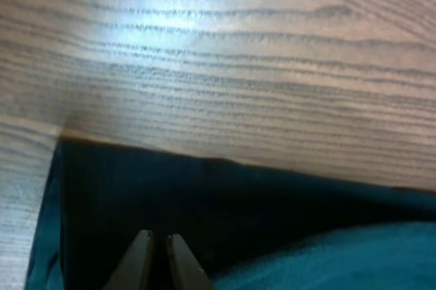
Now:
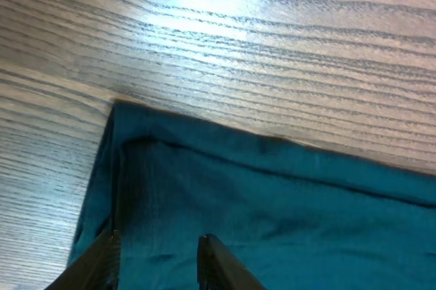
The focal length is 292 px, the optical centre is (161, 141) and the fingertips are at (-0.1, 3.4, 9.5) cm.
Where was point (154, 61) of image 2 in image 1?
[94, 94]
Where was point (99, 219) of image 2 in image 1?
[50, 253]
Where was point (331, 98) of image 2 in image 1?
[264, 118]
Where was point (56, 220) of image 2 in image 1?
[7, 256]
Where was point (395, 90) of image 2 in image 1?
[318, 108]
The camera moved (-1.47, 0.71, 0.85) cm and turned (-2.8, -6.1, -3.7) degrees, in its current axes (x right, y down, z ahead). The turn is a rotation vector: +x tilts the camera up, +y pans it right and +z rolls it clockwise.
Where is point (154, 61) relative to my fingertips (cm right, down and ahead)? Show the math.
Same point in image 1: (94, 94)
Lens distortion: small
Corrected for the turn = (94, 94) rotated by (2.8, 6.1, 3.7) degrees = (129, 77)
Shift in x = 129 - 154 = -25 px
Pixels from centre = 129 - 161 = -32 px
Depth = (focal length * move right - pixels from centre * move ahead) / shift = (292 * (-1.47) - (-32) * 0.85) / (-25) = (-429.24 - (-27.2)) / (-25) = -402.04 / (-25) = 16.1 cm
Right of the camera = (x - centre x) * depth / focal length = (154 - 161) * 16.1 / 292 = -0.4 cm
Down from the camera = (y - centre y) * depth / focal length = (61 - 141) * 16.1 / 292 = -4.4 cm
From the fingertips = (right, down, depth) - fingertips = (-0.4, -4.4, 16.1) - (-0.1, 3.4, 9.5) = (-0.3, -7.8, 6.6) cm
Between the fingers? no
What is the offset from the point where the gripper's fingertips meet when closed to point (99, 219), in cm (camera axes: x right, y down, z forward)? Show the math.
Same point in image 1: (50, 253)
Lens distortion: small, but there's too little parallax to triangulate reliably
Depth ~ 19.3 cm
Right of the camera = (x - centre x) * depth / focal length = (99 - 161) * 19.3 / 292 = -4.1 cm
Down from the camera = (y - centre y) * depth / focal length = (219 - 141) * 19.3 / 292 = 5.2 cm
From the fingertips = (right, down, depth) - fingertips = (-4.1, 5.2, 19.3) - (-0.1, 3.4, 9.5) = (-4.0, 1.8, 9.8) cm
Between the fingers? no
